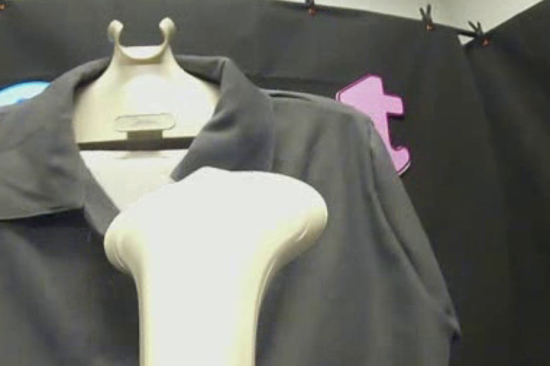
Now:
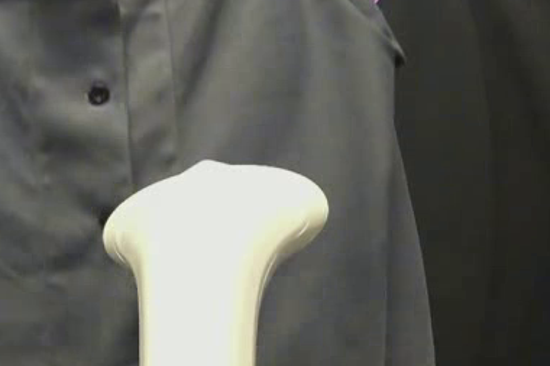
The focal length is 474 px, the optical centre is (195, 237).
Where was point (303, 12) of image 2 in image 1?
[368, 284]
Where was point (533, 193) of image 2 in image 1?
[549, 352]
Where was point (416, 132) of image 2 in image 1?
hidden
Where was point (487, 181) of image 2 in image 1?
[504, 343]
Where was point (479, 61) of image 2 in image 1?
[504, 220]
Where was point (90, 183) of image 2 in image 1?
out of view
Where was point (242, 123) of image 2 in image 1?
out of view
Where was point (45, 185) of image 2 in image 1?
out of view
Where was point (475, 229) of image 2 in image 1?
out of view
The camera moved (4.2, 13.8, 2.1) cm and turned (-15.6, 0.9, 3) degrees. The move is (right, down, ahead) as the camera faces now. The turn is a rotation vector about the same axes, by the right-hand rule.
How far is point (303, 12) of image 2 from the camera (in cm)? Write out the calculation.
In image 1: (368, 284)
Lens distortion: too large to triangulate
Depth by eye ≈ 31.8 cm
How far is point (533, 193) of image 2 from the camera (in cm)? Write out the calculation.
In image 1: (549, 352)
Lens distortion: too large to triangulate
Depth by eye ≈ 88.8 cm
